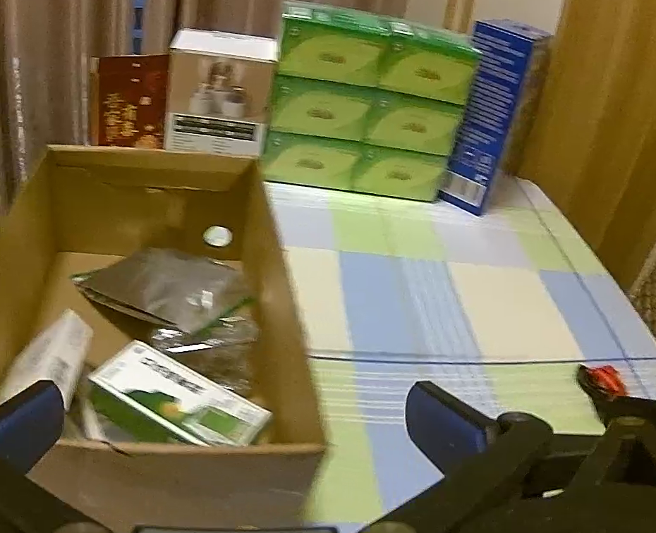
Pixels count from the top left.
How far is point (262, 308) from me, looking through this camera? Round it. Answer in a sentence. That's 43 cm.
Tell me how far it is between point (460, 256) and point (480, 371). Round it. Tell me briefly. Roughly 20 cm.
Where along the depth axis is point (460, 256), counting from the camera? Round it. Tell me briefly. About 68 cm.
